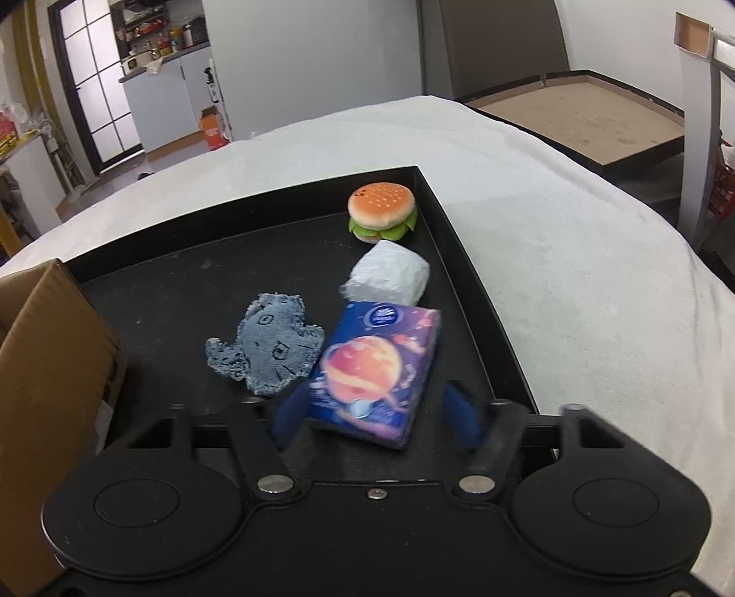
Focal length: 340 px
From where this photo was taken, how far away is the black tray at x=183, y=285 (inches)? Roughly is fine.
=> 9
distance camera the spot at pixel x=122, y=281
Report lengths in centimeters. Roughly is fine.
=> 25
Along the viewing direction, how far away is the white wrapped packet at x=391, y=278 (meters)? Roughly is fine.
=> 0.18
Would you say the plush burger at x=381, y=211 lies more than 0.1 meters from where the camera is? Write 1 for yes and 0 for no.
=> 1
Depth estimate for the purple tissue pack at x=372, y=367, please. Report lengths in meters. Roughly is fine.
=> 0.15
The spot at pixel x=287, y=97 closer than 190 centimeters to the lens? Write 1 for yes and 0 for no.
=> 1
